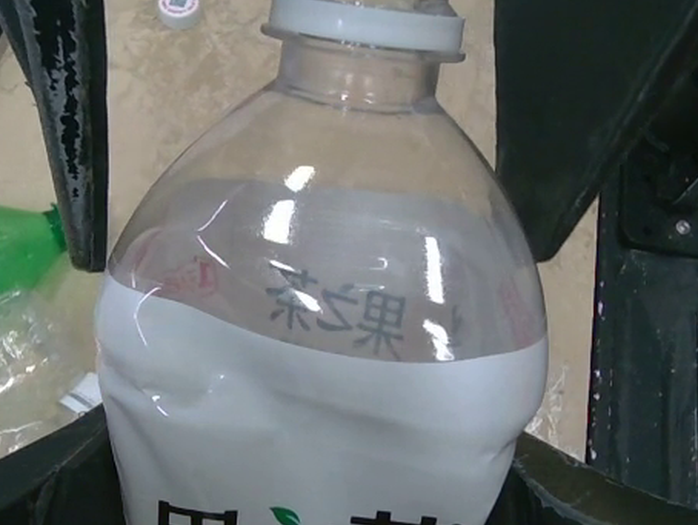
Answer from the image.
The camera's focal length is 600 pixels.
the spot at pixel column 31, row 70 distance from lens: 7.4 cm.
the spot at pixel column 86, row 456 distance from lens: 9.2 cm.
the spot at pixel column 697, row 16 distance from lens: 10.1 cm.
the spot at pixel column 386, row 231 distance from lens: 8.4 cm.
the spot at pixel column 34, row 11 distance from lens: 6.9 cm.
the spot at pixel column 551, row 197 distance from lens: 12.6 cm.
